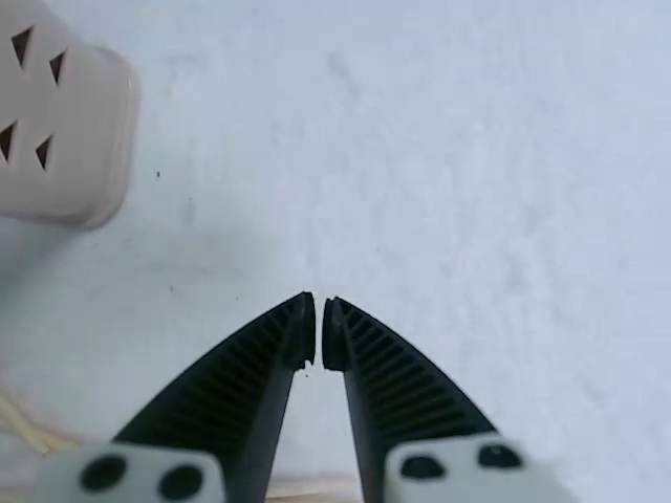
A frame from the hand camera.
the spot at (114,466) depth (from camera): 7.4 centimetres
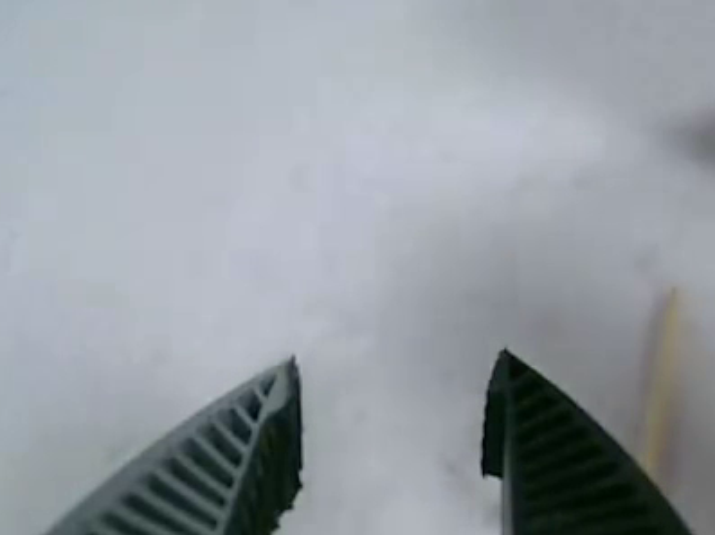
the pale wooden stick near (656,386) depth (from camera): 20.6 centimetres
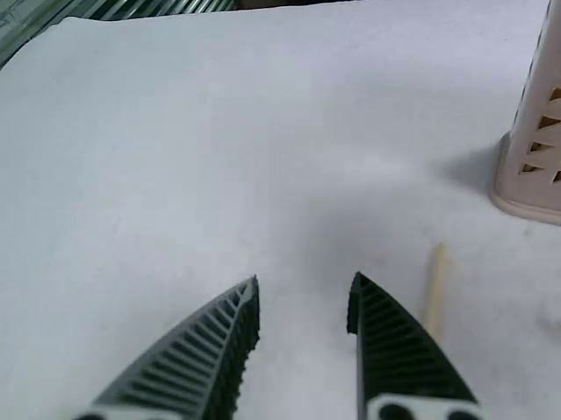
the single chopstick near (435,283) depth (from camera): 20.6 centimetres
